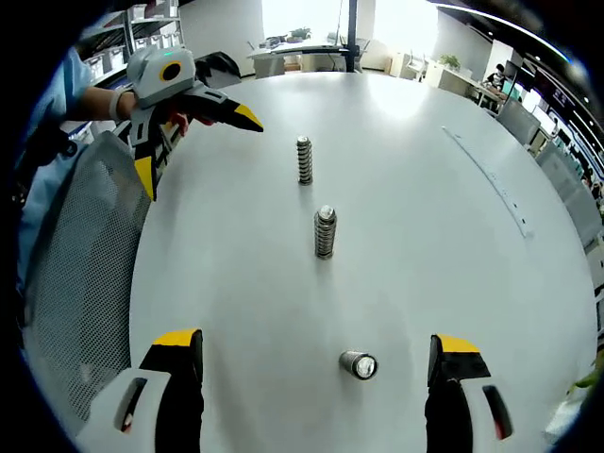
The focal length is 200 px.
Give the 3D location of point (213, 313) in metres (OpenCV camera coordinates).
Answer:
(-0.087, 0.065, 0.155)

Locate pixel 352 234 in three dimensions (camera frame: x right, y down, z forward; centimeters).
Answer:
(4.0, -0.6, 19.3)

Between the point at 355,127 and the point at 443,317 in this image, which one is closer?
the point at 443,317

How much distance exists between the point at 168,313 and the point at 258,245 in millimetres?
119

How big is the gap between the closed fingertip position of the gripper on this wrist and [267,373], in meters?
0.06

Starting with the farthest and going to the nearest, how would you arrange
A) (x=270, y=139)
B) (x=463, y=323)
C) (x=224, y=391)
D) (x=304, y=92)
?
(x=304, y=92) → (x=270, y=139) → (x=463, y=323) → (x=224, y=391)

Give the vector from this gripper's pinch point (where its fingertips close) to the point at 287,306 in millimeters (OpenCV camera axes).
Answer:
(-24, -7, 34)

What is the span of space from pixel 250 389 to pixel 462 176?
388mm

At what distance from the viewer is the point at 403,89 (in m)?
0.45

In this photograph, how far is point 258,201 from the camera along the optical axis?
21.6 centimetres

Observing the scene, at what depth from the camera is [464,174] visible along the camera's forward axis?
247mm

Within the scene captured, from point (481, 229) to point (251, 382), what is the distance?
0.31m

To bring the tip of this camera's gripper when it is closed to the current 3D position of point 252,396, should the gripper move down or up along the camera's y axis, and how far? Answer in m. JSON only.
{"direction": "down", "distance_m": 0.064}

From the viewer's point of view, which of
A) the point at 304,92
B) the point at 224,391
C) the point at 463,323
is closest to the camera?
the point at 224,391

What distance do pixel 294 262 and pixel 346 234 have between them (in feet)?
0.19

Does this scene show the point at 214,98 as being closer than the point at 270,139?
Yes

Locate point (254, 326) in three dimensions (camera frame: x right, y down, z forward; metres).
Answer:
(-0.047, 0.071, 0.151)

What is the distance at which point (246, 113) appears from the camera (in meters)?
0.20

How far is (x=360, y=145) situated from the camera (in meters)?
0.27

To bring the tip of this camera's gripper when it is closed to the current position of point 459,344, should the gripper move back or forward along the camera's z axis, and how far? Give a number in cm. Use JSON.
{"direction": "back", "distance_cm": 5.9}

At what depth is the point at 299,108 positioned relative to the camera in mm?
339

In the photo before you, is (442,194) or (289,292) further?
(442,194)

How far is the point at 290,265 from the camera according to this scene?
178 millimetres

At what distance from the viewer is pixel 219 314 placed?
0.509ft

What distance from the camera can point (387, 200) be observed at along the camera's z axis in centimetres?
21.4

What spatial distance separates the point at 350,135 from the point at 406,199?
14.5 cm

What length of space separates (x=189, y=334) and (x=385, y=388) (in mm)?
147
